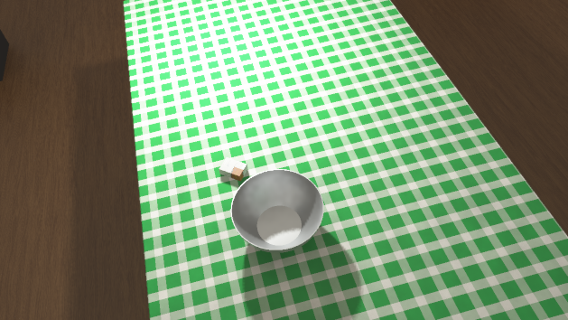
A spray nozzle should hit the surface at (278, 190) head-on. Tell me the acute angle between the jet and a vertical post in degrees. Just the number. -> 52
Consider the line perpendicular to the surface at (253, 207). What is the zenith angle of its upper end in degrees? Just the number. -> 48
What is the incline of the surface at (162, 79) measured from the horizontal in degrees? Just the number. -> 0
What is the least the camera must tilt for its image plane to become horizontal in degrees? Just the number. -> 37
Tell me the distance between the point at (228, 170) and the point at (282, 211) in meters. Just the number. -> 0.161
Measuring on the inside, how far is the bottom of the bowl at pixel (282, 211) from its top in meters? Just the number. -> 0.072
